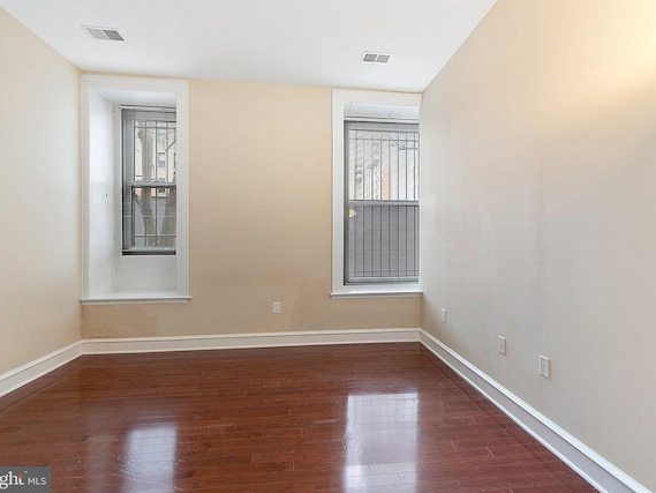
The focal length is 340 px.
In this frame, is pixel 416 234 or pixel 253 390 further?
pixel 416 234

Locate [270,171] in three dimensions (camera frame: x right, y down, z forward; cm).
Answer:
(-59, -78, 353)

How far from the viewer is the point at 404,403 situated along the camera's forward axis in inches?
89.6

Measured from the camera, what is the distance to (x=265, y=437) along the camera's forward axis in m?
1.93

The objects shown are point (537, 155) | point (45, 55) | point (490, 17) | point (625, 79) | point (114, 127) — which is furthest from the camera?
point (114, 127)

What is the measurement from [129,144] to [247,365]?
8.93 feet

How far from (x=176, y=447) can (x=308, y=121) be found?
2989mm

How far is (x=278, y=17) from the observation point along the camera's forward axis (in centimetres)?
246

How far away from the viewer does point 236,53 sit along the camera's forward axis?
2953mm

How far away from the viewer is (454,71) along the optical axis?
112 inches

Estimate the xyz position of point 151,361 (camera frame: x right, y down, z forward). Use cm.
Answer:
(-159, 104, 313)

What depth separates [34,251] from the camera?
276 centimetres

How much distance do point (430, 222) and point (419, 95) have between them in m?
1.41

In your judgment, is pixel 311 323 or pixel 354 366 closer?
pixel 354 366

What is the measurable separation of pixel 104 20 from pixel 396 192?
303 centimetres

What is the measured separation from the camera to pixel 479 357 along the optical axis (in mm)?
2501

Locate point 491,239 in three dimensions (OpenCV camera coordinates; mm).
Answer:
(1134, -48, 2299)

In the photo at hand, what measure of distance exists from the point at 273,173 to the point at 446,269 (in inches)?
77.3

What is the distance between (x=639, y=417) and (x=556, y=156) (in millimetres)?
1230

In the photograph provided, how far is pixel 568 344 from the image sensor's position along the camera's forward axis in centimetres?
166

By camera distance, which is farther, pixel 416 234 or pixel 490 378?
pixel 416 234

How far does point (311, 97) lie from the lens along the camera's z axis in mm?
3551

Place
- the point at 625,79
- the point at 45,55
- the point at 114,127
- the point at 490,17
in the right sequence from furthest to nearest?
the point at 114,127 > the point at 45,55 > the point at 490,17 > the point at 625,79
